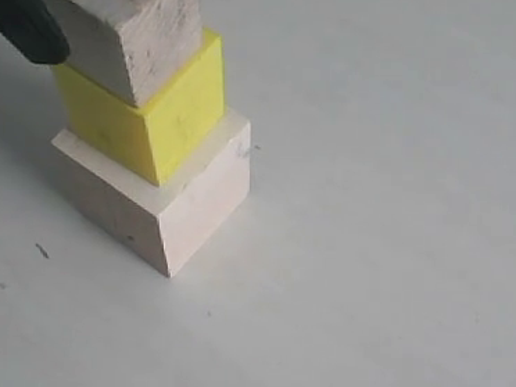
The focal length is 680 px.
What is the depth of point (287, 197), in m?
0.456
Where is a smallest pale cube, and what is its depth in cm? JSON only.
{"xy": [165, 222], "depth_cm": 37.0}
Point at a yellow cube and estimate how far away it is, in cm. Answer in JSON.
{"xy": [150, 139], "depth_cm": 32.8}
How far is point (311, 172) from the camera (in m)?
0.465
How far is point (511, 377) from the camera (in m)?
0.405
